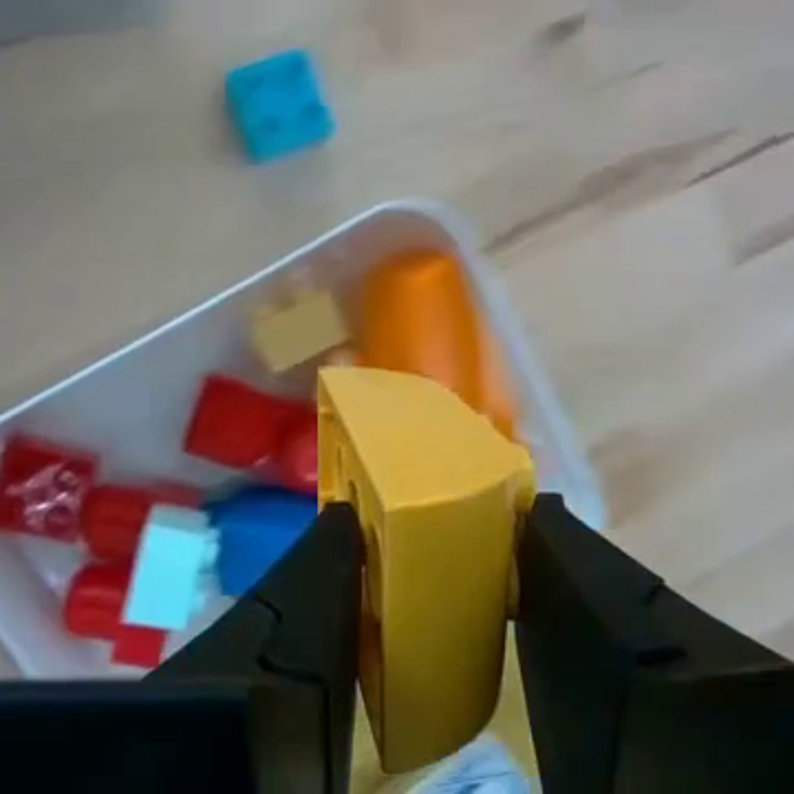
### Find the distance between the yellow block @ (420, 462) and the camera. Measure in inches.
approximately 3.7 in

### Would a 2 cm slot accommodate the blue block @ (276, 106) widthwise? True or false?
false

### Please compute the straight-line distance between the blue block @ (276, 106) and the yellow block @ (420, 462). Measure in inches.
approximately 8.2 in

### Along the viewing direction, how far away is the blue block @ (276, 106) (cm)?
approximately 26.2 cm

